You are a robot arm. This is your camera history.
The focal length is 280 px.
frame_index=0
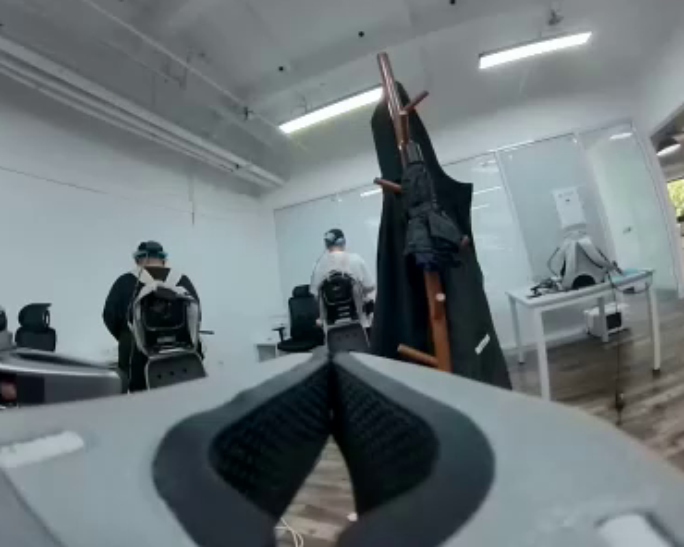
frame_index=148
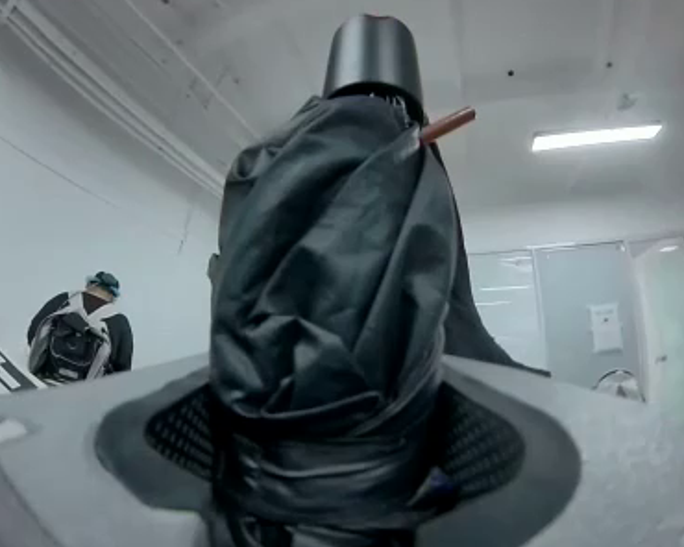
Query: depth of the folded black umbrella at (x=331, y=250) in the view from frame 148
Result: 0.08 m
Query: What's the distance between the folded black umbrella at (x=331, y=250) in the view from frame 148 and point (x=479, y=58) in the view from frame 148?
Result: 3.16 m
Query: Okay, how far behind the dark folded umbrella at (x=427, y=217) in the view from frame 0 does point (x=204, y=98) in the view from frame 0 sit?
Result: 2.08 m
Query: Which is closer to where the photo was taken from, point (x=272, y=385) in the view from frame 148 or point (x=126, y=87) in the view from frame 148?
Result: Point (x=272, y=385) in the view from frame 148
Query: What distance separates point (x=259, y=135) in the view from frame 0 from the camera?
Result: 3.73 m
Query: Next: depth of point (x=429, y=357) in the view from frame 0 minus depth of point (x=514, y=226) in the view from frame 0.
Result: -2.68 m
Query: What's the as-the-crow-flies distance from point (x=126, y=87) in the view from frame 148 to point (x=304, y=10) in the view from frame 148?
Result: 1.82 m
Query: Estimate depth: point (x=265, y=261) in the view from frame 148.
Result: 0.08 m
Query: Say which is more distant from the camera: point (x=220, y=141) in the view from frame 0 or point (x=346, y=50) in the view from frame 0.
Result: Point (x=220, y=141) in the view from frame 0
